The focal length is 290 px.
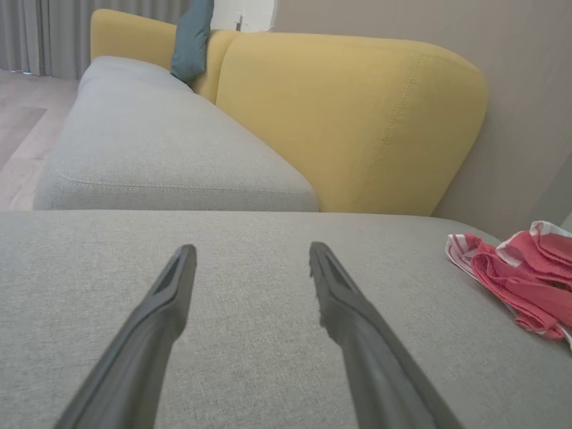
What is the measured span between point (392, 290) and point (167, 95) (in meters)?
1.094

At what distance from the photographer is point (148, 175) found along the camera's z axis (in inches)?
19.16

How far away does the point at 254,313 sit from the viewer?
0.226 meters

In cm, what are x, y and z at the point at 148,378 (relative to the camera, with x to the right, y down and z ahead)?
(-3.1, 3.7, 6.0)

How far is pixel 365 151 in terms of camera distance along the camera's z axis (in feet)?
2.119

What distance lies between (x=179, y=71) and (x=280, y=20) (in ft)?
2.074

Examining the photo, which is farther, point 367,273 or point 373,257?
point 373,257

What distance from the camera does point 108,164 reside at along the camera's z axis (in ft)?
1.533

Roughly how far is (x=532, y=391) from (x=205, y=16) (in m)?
1.865

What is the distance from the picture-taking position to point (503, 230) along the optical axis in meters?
0.697

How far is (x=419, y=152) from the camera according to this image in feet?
2.152

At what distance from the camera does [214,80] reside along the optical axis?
1.489 meters

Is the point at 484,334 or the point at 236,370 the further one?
the point at 484,334

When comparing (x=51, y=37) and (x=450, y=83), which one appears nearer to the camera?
(x=450, y=83)

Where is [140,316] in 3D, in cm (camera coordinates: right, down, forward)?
(-3.7, 2.6, 7.0)

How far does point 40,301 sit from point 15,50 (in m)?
3.595

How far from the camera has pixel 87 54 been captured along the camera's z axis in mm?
2724
